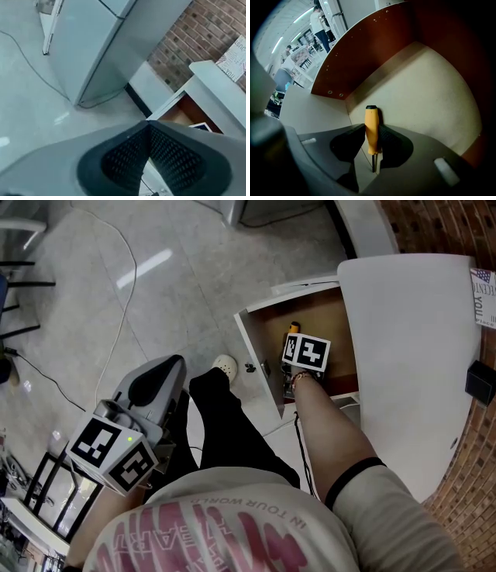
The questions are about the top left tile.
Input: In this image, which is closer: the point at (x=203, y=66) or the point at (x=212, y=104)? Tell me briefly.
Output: Should be the point at (x=212, y=104).
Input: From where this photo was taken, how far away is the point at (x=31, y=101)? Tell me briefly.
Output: The camera is 0.778m from the point at (x=31, y=101).
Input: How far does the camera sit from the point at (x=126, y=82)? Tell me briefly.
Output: 1.186m from the camera.
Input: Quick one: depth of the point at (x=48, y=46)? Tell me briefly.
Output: I'd estimate 0.932m.
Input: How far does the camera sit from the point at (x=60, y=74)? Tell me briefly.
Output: About 0.890m from the camera.
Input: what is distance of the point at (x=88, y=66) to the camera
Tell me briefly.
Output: I'd estimate 0.638m.
